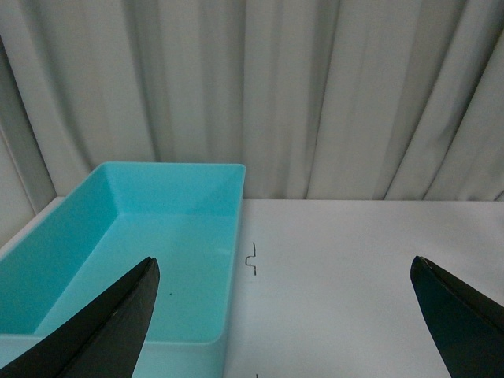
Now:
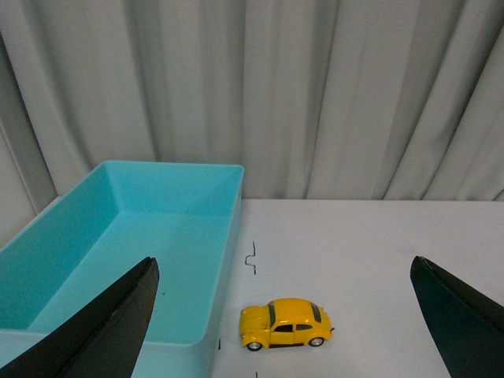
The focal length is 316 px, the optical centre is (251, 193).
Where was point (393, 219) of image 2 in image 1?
[394, 219]
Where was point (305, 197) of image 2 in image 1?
[305, 197]
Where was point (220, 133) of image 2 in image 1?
[220, 133]
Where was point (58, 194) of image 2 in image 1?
[57, 195]
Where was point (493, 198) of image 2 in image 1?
[494, 199]
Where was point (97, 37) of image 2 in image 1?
[96, 37]
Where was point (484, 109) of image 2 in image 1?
[485, 109]
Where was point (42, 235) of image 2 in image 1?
[42, 237]
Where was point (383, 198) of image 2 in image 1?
[383, 198]
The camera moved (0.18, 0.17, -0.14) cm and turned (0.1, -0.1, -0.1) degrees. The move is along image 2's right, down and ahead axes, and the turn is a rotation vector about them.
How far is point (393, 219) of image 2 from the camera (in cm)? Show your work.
Same point in image 1: (394, 219)
Lens distortion: small
With the camera's turn undone = (394, 219) rotated by (-0.1, 0.1, 0.1) degrees = (395, 220)
Shift in x = 395 - 393 = 2 px, too small to triangulate
Depth by eye ~ 56.5 cm
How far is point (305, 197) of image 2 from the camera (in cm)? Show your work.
Same point in image 1: (305, 197)
Lens distortion: small
With the camera's turn undone = (305, 197) rotated by (-0.1, 0.1, 0.1) degrees = (306, 198)
Shift in x = 306 - 305 = 1 px, too small to triangulate
Depth by eye ~ 61.7 cm
